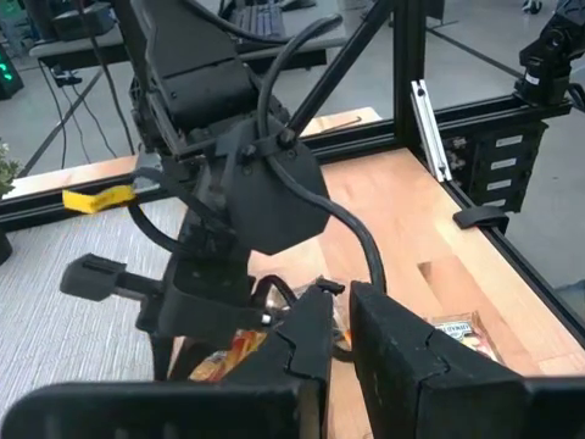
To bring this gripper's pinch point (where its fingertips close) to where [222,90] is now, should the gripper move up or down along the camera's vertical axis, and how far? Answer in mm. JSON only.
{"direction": "up", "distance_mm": 105}

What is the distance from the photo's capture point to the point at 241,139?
21.3 cm

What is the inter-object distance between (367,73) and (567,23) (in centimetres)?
252.0

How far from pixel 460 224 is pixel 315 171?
30.3 cm

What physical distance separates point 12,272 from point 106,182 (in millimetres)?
189

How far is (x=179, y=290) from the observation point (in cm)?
23.6

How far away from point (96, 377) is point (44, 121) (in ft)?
11.549

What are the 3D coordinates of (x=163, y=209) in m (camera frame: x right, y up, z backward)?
(-0.188, 0.015, -0.580)

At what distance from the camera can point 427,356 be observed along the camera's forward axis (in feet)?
0.208

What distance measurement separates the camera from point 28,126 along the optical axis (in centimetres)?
319.9

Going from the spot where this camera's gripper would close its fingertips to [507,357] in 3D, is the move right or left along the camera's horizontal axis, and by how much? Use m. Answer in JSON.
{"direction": "right", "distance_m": 0.170}

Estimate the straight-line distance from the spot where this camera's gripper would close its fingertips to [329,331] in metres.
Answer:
0.034

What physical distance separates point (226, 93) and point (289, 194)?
92 mm

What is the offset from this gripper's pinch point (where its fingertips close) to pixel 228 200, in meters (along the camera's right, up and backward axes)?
(-0.046, 0.030, -0.104)

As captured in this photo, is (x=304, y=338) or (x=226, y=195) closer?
(x=304, y=338)

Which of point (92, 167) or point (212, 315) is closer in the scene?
point (212, 315)

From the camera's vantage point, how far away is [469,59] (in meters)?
2.968

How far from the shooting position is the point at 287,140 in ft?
0.699

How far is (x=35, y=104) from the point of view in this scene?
359.8 cm

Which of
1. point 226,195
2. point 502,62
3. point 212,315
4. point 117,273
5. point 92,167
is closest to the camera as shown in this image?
point 226,195

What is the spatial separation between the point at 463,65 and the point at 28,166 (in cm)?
313.9

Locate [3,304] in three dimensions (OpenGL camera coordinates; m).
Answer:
(-0.346, -0.101, -0.471)

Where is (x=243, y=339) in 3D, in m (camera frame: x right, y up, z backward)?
(-0.042, -0.101, -0.333)

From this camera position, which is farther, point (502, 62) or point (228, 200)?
point (502, 62)

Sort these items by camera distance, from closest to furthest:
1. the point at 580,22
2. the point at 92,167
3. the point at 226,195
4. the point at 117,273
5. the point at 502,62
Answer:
the point at 226,195, the point at 117,273, the point at 580,22, the point at 92,167, the point at 502,62

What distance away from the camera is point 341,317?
38.1cm

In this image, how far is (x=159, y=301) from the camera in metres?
0.279
